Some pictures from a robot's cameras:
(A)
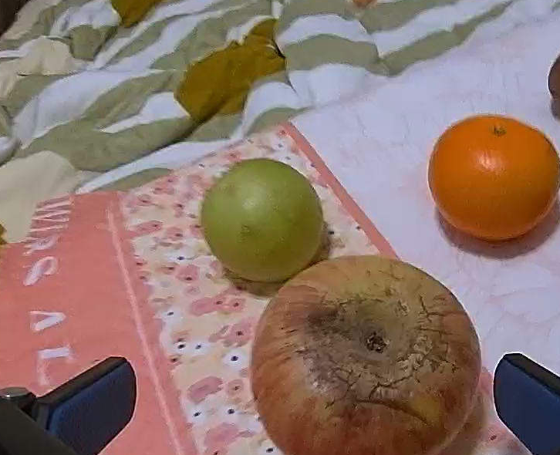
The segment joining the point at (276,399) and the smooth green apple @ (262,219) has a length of 9.3 centimeters.
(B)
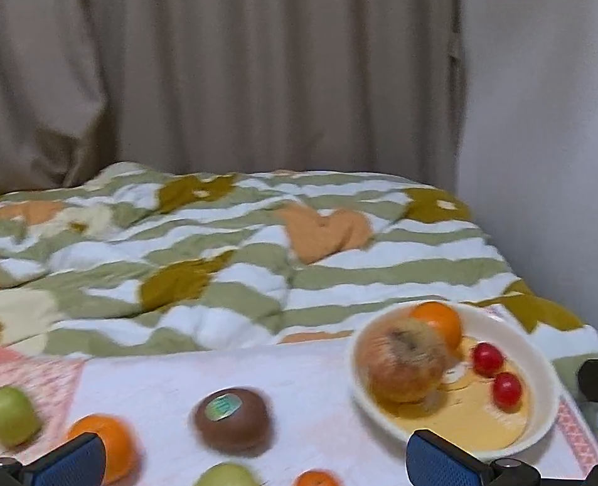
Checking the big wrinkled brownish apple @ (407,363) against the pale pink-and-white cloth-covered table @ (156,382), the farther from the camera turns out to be the pale pink-and-white cloth-covered table.
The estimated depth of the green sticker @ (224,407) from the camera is 33.1 centimeters.
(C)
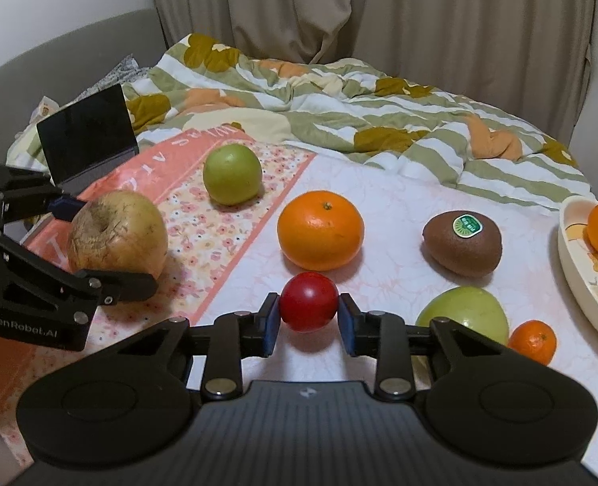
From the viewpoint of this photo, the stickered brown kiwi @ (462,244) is 17.9 centimeters away.
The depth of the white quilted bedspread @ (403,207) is 25.1 centimeters.
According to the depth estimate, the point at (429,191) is 26.6 centimeters from the camera.
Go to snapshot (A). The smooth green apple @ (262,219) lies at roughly 23.0 centimeters from the camera.
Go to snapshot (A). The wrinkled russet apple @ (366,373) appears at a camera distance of 14.7 centimeters.
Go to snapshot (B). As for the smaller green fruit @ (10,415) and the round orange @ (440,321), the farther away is the round orange.
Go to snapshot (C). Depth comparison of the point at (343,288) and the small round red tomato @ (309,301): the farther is the point at (343,288).
